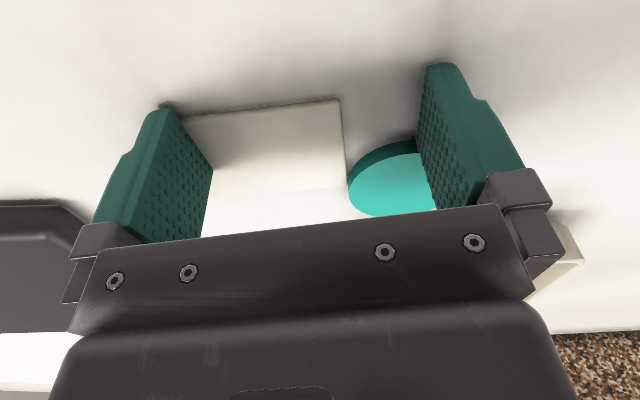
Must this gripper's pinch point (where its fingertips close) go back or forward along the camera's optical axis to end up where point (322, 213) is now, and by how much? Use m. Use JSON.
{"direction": "forward", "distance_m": 0.062}

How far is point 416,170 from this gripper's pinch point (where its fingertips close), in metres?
0.057

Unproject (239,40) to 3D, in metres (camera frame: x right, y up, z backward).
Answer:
(-0.026, 0.052, -0.099)

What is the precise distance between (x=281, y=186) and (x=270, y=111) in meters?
0.049

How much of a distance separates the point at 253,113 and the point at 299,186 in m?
0.051

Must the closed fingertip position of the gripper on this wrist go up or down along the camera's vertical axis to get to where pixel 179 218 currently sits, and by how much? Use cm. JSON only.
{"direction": "down", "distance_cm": 3.8}

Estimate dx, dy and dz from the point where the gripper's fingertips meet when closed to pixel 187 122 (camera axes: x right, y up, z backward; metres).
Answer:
(-0.046, 0.000, 0.004)

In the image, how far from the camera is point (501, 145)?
0.269 feet

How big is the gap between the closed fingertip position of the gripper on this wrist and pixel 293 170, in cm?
2.8

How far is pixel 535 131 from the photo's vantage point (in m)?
0.136

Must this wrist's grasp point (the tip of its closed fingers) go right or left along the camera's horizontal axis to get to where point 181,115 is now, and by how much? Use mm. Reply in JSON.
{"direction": "left", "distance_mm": 49}

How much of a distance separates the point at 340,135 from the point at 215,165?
6.1 cm

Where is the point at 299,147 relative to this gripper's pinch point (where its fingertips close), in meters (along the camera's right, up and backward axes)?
(-0.002, -0.008, -0.009)

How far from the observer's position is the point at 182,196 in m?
0.117

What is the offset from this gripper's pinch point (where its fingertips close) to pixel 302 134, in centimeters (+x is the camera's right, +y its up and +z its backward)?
(0.0, -0.3, -0.2)

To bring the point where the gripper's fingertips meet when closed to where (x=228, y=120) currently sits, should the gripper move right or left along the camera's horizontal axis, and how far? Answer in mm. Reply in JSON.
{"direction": "left", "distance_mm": 30}

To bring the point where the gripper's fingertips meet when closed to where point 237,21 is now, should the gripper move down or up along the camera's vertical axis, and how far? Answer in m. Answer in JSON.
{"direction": "up", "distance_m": 0.024}

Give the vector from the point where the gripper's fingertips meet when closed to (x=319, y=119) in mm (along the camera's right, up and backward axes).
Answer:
(7, 1, 4)

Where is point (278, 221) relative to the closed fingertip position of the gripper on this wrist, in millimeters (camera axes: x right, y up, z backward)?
(-20, -45, -69)

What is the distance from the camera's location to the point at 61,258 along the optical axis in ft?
0.603
